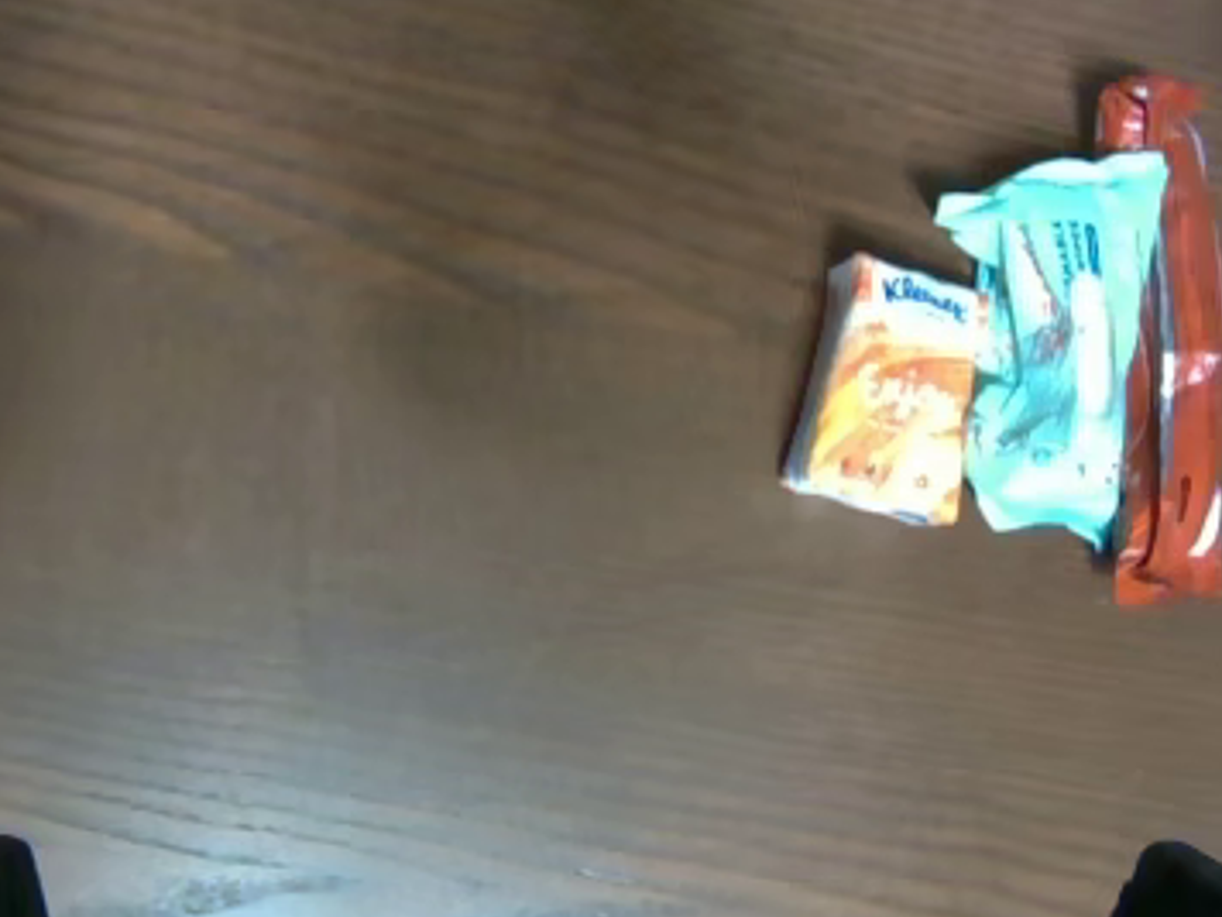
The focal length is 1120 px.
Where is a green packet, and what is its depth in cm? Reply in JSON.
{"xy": [1055, 231], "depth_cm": 33.6}
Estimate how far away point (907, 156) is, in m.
0.374
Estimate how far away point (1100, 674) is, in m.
0.373
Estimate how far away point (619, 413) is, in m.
0.355
